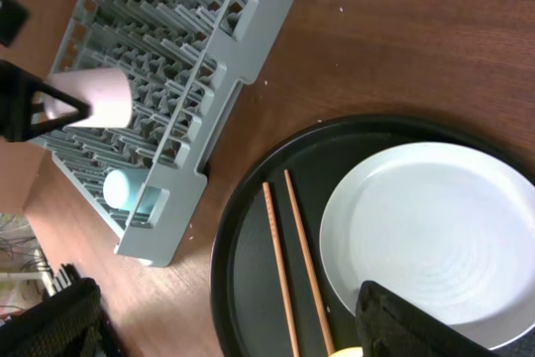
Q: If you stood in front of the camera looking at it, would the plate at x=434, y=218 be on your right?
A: No.
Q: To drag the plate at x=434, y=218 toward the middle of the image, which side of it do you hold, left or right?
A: Left.
